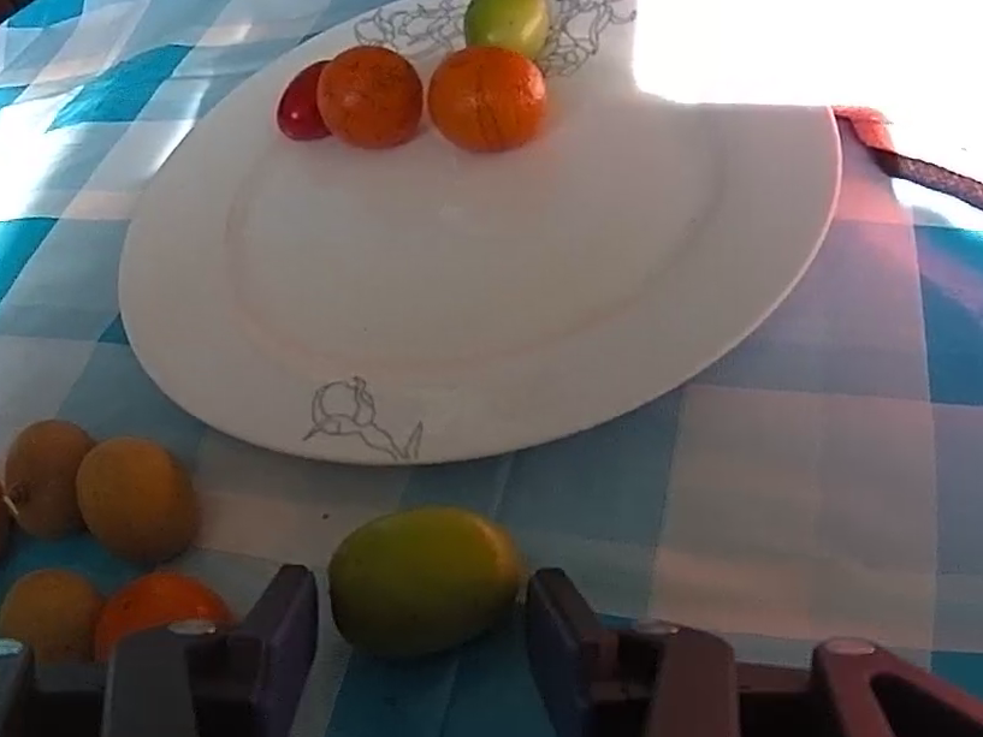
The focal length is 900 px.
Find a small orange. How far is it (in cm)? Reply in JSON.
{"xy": [369, 88], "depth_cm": 25.7}
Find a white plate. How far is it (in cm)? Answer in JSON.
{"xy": [410, 304], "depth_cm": 22.7}
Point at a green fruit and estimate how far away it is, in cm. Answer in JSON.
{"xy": [424, 581], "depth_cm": 14.6}
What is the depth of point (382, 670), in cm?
17.4
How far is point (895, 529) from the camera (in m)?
0.161
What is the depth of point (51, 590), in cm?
18.2
